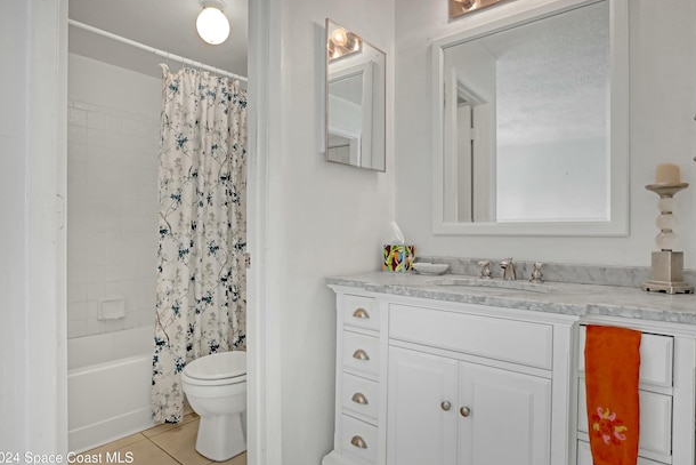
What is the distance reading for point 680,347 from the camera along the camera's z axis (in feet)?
3.39

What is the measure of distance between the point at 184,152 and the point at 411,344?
1795mm

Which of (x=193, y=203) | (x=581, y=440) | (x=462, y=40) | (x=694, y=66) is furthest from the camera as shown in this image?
(x=193, y=203)

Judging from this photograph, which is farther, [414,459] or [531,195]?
[531,195]

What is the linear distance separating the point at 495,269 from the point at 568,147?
1.94ft

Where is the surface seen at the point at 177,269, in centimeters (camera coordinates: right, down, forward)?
(-103, 22, 239)

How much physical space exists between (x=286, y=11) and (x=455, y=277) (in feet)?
4.39

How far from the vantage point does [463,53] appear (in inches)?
76.4

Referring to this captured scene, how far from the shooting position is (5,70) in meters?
0.90

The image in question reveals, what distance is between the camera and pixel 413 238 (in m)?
2.10

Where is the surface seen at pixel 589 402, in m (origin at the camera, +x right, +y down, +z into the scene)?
(0.68, 0.48, 1.13)

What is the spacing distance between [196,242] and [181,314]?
17.6 inches

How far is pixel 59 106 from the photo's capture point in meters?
0.99

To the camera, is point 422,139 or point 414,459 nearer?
point 414,459

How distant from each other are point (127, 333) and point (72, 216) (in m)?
0.88

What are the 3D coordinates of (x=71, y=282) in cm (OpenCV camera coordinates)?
(-184, 33, 262)

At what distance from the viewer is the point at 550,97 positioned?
171 centimetres

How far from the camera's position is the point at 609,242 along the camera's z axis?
5.18 feet

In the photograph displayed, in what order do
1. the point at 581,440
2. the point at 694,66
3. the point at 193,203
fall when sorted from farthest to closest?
the point at 193,203 > the point at 694,66 > the point at 581,440

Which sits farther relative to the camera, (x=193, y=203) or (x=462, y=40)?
(x=193, y=203)

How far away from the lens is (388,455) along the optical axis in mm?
1528

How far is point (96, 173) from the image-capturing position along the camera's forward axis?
271 centimetres

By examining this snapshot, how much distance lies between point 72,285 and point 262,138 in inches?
77.6
